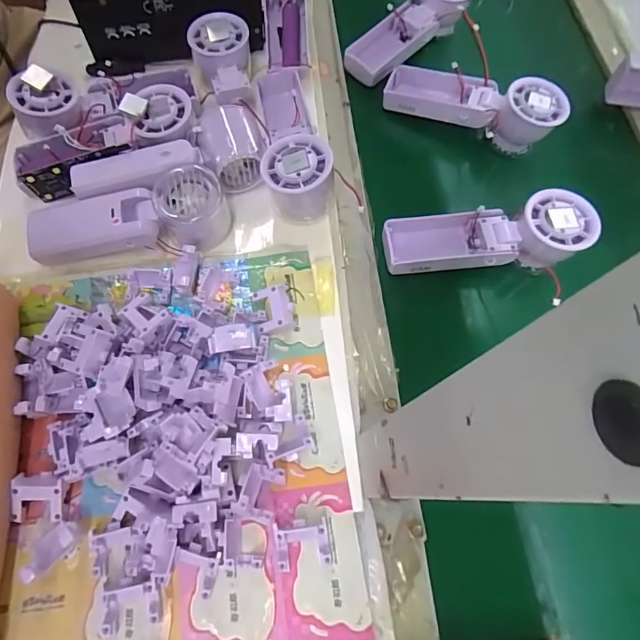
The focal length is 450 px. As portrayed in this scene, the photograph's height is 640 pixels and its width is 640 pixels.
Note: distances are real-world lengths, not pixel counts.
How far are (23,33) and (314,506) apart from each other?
3.107ft

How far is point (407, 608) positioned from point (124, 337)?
27.2 centimetres

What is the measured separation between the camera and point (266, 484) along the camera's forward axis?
12.67 inches

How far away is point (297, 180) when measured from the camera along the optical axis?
13.71 inches

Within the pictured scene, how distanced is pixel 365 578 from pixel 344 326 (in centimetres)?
17.3

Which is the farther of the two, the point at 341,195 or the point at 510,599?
the point at 341,195

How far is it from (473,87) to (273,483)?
0.42 metres

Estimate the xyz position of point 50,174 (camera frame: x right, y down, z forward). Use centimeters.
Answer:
(-23.5, -12.8, 36.0)

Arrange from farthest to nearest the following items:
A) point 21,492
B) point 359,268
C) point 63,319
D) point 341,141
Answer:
point 341,141 → point 359,268 → point 63,319 → point 21,492

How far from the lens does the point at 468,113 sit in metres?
0.44

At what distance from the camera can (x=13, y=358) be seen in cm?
31.0

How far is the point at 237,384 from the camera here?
32.4 centimetres

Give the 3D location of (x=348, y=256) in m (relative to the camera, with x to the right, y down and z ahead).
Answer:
(0.024, -0.058, 0.397)

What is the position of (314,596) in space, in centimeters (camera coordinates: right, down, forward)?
(-0.5, 17.6, 30.7)

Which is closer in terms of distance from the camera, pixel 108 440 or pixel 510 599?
pixel 108 440

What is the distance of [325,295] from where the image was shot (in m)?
0.37

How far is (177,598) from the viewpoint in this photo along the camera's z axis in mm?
300

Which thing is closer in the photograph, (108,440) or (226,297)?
(108,440)

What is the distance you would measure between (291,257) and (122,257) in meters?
0.15

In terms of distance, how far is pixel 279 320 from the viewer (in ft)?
1.12

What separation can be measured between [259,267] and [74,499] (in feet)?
0.71

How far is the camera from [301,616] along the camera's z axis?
0.30 m

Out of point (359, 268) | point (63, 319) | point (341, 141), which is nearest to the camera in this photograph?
point (63, 319)
